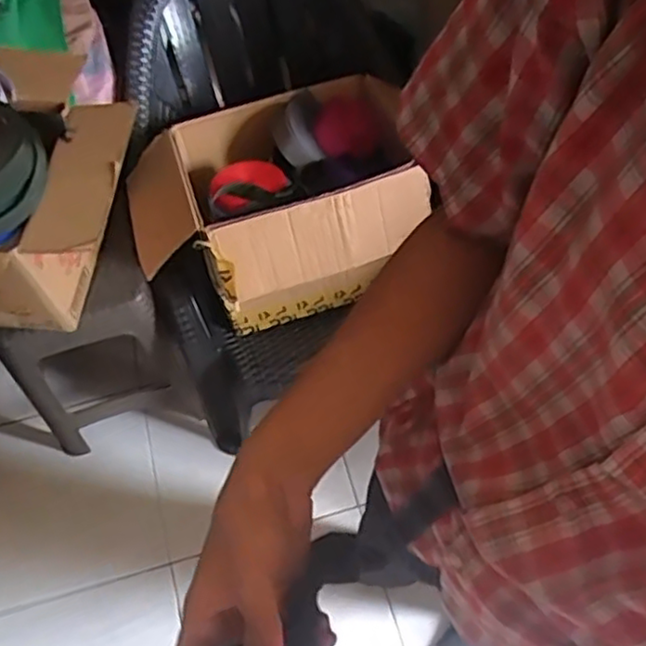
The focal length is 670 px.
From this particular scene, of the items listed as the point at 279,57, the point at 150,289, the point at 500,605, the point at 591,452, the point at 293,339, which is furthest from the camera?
the point at 279,57

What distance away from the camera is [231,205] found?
3.580ft

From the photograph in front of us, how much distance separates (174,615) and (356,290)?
0.744 meters

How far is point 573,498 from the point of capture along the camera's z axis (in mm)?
338

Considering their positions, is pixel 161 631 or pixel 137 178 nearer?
pixel 137 178

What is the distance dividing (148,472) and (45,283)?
0.605 m

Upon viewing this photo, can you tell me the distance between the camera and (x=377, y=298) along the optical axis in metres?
0.424

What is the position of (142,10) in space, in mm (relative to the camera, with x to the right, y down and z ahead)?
(-309, -535, 1148)

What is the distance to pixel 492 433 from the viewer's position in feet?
1.324

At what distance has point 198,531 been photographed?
138.8cm

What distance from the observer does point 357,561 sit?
1.260 metres

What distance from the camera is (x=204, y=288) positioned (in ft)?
3.800

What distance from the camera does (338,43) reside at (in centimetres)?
141.0

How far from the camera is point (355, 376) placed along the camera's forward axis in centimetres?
41.0

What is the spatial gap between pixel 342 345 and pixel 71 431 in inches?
44.56

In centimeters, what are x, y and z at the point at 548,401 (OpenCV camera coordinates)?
(11.5, 4.0, 34.3)

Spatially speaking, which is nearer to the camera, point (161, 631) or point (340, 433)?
point (340, 433)

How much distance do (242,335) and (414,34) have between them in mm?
804

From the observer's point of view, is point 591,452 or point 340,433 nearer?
point 591,452

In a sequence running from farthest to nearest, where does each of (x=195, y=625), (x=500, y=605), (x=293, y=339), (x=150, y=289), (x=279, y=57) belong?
(x=279, y=57) > (x=293, y=339) > (x=150, y=289) > (x=500, y=605) > (x=195, y=625)

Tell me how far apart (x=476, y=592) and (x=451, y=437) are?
109 mm

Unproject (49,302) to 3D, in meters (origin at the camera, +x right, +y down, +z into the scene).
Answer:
(-0.414, -0.032, 1.013)

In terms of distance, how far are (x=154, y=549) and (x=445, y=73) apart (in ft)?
4.071
